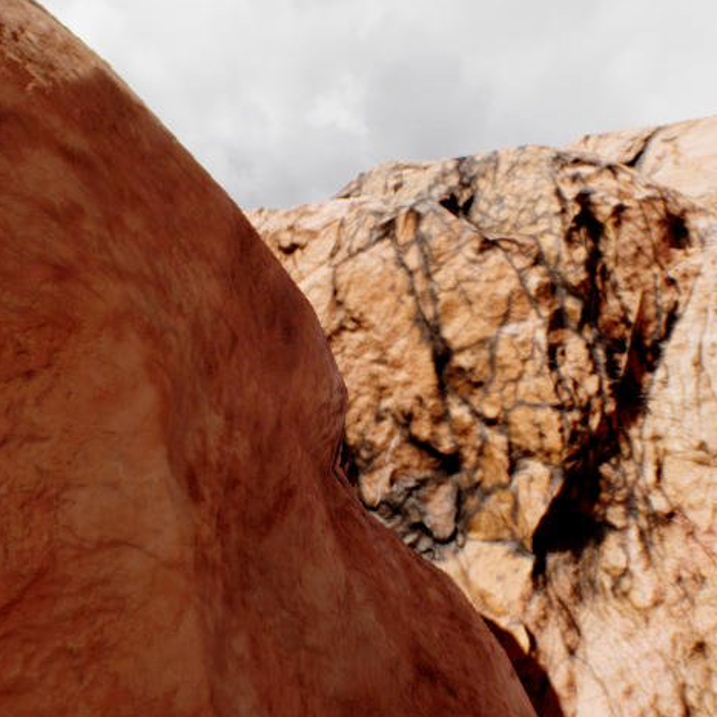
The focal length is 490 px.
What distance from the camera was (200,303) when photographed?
225cm

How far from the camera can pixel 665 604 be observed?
658 inches

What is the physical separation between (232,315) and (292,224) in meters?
24.4

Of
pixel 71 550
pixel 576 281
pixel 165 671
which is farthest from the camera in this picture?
pixel 576 281

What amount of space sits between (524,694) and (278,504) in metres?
4.03

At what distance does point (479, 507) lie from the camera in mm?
19726

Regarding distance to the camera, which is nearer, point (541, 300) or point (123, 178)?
point (123, 178)

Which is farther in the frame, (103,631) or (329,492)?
(329,492)

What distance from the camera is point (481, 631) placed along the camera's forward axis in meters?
5.01

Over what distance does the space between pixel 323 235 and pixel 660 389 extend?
16686 millimetres

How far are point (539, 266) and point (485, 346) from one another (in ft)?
12.9

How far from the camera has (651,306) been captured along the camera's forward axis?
2104 cm

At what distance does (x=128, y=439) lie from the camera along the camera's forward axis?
1.58 metres

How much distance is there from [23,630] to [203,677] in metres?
0.68

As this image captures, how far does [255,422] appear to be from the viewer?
111 inches

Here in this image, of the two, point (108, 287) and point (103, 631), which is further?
point (108, 287)

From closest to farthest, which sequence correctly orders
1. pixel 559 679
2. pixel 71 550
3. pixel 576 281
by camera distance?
pixel 71 550 < pixel 559 679 < pixel 576 281

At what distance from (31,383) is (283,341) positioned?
1983mm

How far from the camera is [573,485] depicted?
60.2ft

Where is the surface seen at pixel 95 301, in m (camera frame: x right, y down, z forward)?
(-0.85, -0.18, 1.62)

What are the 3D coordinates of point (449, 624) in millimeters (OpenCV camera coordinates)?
(818, 2402, 4292)

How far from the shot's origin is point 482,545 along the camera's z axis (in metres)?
19.2

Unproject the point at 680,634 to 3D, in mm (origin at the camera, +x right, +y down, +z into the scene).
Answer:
(10983, 9424, 16123)
